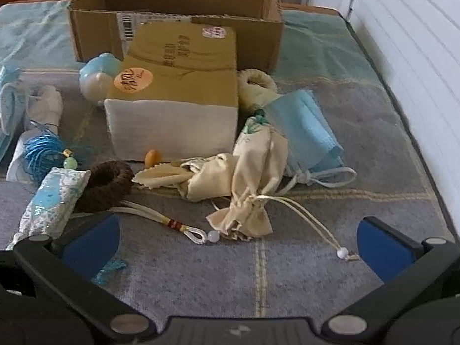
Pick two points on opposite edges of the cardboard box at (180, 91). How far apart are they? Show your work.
True size ≈ 9.4 cm
Opposite edges: (107, 91), (237, 91)
Size in pixels = 237 − 107 = 130 px
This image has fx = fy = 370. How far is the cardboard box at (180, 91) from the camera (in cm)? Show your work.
Depth = focal length × true size / size in pixels = 370 × 9.4 / 130 = 26.8 cm
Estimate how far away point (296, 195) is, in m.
0.270
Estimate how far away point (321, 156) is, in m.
0.260
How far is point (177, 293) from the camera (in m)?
0.205
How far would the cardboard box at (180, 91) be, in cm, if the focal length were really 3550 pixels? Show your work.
Depth = focal length × true size / size in pixels = 3550 × 9.4 / 130 = 256.7 cm
